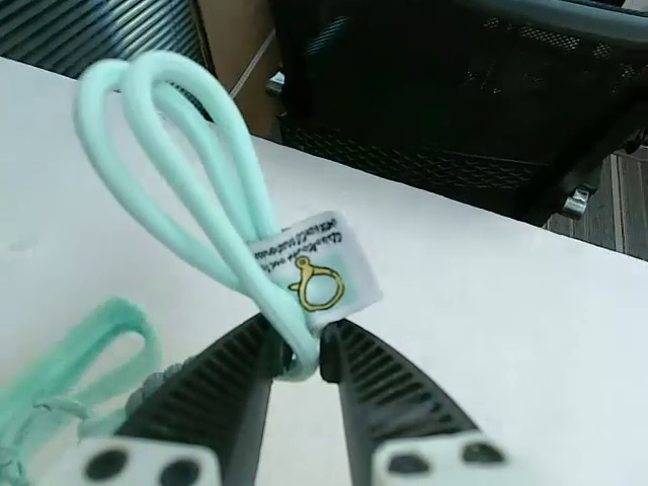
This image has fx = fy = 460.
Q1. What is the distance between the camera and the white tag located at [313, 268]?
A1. 12.4 centimeters

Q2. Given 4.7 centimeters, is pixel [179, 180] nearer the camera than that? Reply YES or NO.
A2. NO

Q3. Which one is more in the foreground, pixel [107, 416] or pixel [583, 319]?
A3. pixel [107, 416]

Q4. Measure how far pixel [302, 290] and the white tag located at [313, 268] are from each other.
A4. 0.7 centimeters

